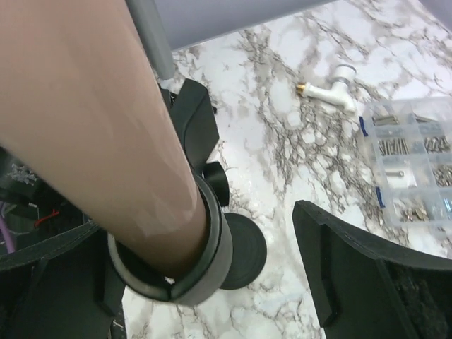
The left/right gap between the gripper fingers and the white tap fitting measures 8 inches right.
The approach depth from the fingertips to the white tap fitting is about 13 inches.
